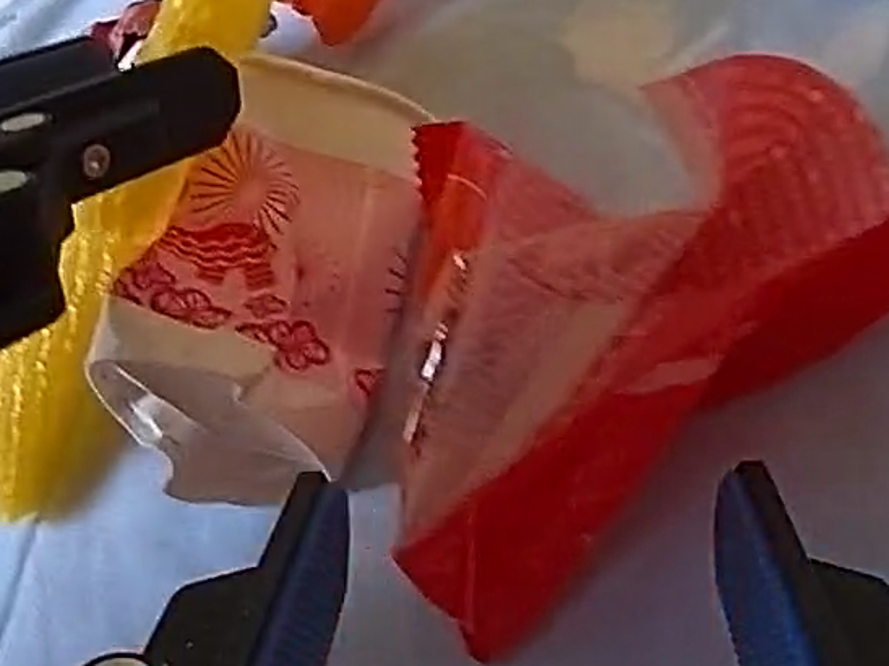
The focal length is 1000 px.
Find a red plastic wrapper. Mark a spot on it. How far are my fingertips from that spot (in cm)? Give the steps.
Where the fingertips would meet: at (537, 510), depth ~ 12.9 cm
Red plastic wrapper: at (566, 326), depth ~ 14.1 cm
Ahead = object depth - fingertip depth = 14.1 - 12.9 = 1.2 cm
Right of the fingertips ~ 0.4 cm
Down from the fingertips ~ -2.4 cm
Total distance = sqrt(ahead**2 + right**2 + down**2) = sqrt(1.2**2 + 0.4**2 + (-2.4)**2) = 2.7 cm
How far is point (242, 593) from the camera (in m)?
0.094
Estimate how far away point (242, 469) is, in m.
0.180
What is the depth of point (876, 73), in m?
0.191
